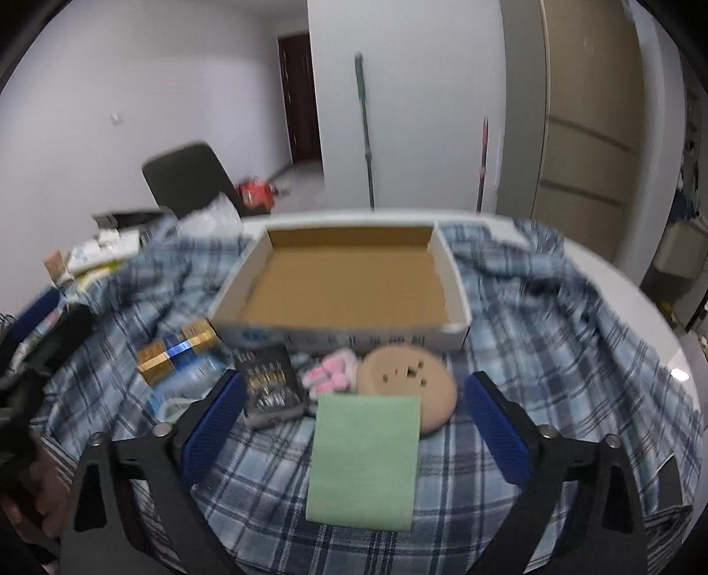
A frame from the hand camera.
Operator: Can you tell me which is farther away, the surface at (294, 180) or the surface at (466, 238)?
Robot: the surface at (294, 180)
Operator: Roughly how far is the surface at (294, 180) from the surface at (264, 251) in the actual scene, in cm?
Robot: roughly 327.0 cm
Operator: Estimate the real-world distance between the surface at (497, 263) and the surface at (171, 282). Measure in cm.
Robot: roughly 43.8 cm
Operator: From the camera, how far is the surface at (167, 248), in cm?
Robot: roughly 33.2 cm
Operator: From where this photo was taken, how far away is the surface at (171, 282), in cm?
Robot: roughly 31.7 cm
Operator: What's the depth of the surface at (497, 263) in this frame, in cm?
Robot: roughly 31.5 cm
